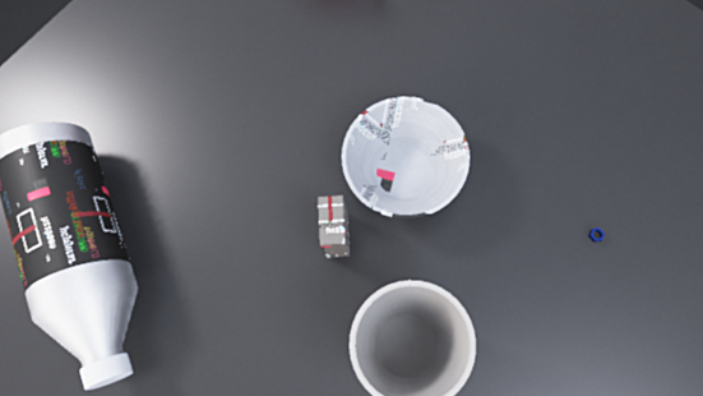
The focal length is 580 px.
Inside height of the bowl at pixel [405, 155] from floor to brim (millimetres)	40
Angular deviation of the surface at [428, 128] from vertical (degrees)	29
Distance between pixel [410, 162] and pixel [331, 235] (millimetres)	105
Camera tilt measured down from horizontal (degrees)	75
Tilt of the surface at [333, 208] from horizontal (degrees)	0
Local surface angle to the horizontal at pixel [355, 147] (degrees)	62
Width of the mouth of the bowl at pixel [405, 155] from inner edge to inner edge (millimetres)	87
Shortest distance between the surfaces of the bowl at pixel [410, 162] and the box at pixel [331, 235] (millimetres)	9
